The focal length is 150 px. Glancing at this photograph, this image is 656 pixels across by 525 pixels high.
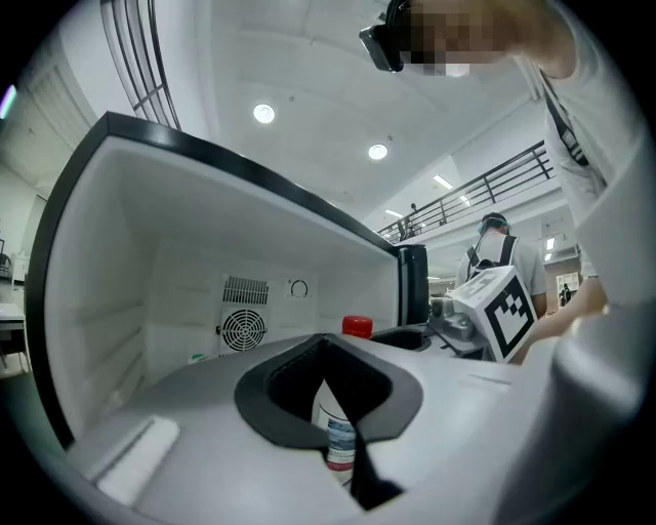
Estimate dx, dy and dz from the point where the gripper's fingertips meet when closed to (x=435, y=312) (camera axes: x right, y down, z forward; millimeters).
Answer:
(124, 12, 44)

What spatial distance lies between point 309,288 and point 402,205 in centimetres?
787.5

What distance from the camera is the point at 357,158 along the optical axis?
4.796 m

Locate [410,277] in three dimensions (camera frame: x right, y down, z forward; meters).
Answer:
(0.157, 0.036, 0.258)

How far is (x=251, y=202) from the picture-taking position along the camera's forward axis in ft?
0.370

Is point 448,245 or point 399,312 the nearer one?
point 399,312

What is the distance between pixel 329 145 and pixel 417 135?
2.826 metres

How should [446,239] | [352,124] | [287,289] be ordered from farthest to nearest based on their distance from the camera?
[352,124] > [446,239] > [287,289]

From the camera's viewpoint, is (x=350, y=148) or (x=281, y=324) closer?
(x=281, y=324)

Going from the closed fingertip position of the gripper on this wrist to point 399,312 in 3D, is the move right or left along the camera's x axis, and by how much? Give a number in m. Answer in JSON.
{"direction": "right", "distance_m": 0.130}

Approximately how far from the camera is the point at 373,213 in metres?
7.604

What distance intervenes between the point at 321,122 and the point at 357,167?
6.799 feet

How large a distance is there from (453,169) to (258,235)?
7216 millimetres

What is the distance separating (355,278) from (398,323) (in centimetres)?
12.1

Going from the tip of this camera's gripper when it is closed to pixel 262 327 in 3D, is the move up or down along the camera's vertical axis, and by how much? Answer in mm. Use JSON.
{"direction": "down", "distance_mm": 88}

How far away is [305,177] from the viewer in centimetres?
589.1

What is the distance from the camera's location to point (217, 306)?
9.37 inches

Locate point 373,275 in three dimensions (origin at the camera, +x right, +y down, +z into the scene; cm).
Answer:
(9.4, 3.4, 28.3)

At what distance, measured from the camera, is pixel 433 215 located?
13.301ft

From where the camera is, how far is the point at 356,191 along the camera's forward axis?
6305 mm

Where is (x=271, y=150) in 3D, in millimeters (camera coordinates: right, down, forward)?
(-1874, -3795, 4644)

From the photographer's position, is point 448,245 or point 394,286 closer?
point 394,286

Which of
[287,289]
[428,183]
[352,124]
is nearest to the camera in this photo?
[287,289]

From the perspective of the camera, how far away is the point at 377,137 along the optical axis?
397.1 cm

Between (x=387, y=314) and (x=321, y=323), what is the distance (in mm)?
173

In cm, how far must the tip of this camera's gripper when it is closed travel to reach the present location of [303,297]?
26.7

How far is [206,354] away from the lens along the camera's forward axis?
207mm
